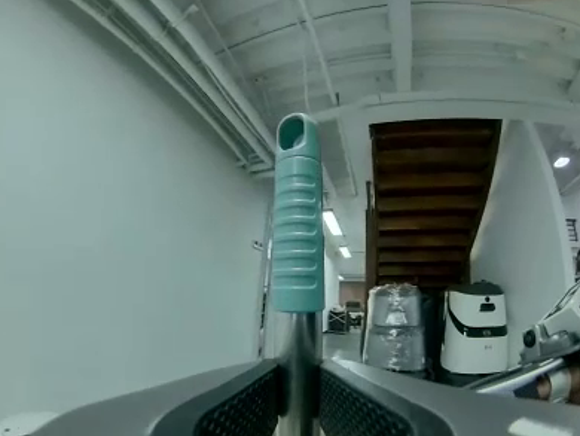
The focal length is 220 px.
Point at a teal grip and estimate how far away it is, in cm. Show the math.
Pixel: (296, 232)
Edge pixels: (274, 212), (320, 212)
Apparent size = 320 − 274 = 46 px
Real size ≈ 2.1 cm
Distance from the camera = focal length × real size / apparent size = 220 × 2.1 / 46 = 10.0 cm
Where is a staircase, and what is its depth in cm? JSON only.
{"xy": [429, 192], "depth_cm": 214.1}
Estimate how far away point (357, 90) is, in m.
1.583
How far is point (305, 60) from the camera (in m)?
1.325
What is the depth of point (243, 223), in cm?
229.5
